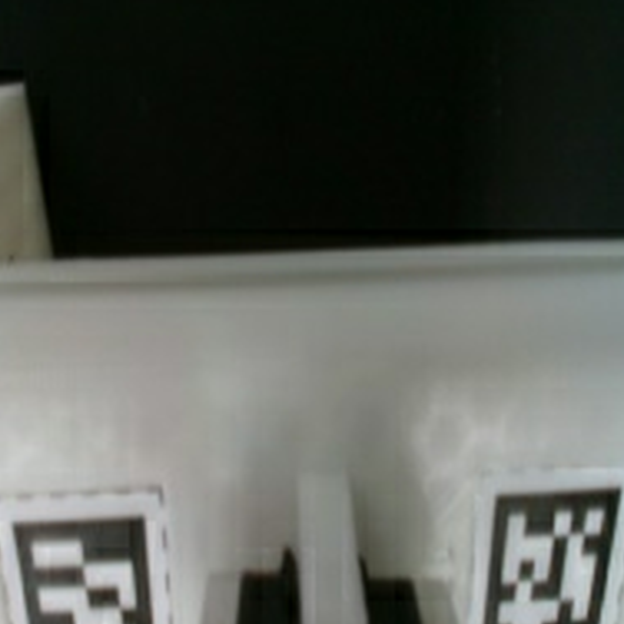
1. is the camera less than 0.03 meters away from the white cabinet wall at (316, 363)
no
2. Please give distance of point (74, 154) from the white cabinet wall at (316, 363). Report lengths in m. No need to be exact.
0.08 meters
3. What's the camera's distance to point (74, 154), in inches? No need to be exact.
5 inches
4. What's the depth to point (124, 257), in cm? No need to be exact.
13 centimeters
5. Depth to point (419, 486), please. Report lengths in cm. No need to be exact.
8 centimeters
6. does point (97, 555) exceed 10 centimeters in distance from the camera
no
